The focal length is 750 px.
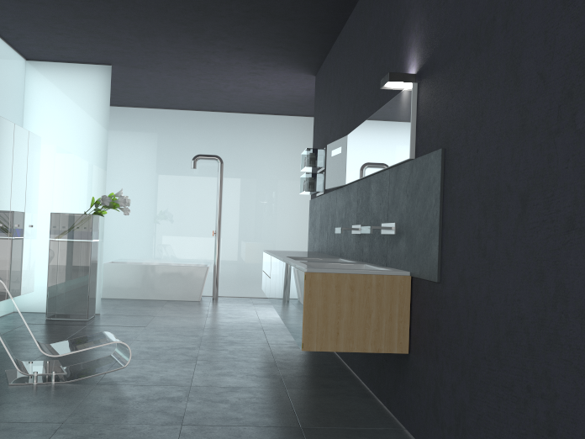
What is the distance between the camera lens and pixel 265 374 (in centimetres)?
694

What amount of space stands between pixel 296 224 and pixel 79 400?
32.7 feet

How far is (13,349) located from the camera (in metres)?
7.81

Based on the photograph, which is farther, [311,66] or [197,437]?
[311,66]

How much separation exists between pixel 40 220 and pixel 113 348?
380cm

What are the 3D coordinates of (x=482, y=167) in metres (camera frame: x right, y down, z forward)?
(0.97, -0.26, 3.78)

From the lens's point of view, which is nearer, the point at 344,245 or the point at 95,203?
the point at 344,245

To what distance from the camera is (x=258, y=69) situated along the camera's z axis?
11.2 m

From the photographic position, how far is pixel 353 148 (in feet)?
24.7

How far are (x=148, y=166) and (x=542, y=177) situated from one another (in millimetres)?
12718

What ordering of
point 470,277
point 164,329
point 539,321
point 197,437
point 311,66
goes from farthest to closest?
1. point 311,66
2. point 164,329
3. point 197,437
4. point 470,277
5. point 539,321

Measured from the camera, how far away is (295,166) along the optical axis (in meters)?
15.4

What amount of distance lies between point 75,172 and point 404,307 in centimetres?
746

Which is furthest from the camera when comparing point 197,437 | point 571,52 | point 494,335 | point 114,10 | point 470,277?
point 114,10

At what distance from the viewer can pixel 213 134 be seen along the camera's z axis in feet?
50.0

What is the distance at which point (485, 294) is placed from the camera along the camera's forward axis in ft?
12.0

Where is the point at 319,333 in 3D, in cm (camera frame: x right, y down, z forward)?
(18, 77, 503)

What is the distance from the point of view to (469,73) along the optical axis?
4054 millimetres

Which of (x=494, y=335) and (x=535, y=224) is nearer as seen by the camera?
(x=535, y=224)

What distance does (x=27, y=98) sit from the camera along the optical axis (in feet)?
36.7

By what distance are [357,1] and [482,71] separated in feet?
14.0

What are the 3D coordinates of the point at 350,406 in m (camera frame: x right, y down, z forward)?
(0.44, 1.44, 5.76)

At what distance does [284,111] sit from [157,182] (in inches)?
116
